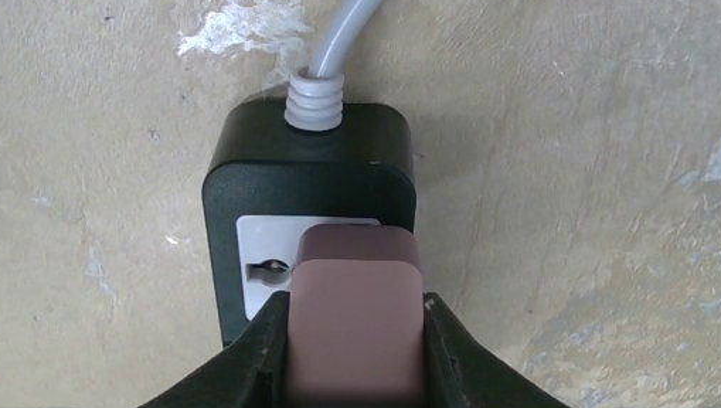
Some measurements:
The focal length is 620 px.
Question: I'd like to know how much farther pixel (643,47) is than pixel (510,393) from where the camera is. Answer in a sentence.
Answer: Depth-wise, pixel (643,47) exceeds pixel (510,393) by 2.5 inches.

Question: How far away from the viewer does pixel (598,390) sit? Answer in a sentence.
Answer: The distance between the camera and pixel (598,390) comes out to 8.2 inches.

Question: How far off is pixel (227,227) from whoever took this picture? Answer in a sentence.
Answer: Pixel (227,227) sits 5.4 inches from the camera.

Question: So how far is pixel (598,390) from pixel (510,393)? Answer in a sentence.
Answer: A straight line from pixel (598,390) to pixel (510,393) would be 5.7 inches long.

